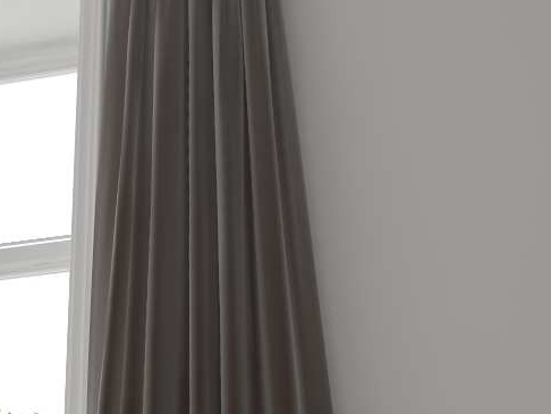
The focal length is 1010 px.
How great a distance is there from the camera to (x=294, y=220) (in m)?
2.06

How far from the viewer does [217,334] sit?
1.96m

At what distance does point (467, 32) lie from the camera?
2.24 meters

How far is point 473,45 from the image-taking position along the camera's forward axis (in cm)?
222

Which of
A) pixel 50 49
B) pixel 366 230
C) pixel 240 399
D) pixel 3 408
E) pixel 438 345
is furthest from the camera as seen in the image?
pixel 50 49

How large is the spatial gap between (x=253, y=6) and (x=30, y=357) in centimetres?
104

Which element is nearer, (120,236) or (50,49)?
(120,236)

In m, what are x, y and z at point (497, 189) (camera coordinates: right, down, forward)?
(0.46, -0.03, 2.07)

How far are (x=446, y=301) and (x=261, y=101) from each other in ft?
1.87

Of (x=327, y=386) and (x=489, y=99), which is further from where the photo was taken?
(x=489, y=99)

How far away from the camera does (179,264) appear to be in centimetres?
203

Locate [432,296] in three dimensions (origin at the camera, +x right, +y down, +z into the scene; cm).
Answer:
(31, 18, 200)

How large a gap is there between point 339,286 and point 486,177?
382 millimetres

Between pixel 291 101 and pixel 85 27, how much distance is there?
618mm

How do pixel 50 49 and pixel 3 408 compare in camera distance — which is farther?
pixel 50 49

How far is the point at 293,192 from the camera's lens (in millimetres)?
2095

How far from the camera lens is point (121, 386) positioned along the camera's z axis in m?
1.92

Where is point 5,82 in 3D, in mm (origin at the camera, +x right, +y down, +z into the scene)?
(-774, -357, 2897)

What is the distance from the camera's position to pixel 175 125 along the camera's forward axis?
7.05ft

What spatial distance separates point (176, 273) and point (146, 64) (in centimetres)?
54

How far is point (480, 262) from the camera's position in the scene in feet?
6.61

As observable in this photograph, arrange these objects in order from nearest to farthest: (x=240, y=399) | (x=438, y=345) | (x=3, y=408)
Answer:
(x=240, y=399)
(x=438, y=345)
(x=3, y=408)

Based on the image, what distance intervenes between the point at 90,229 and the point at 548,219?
98 centimetres
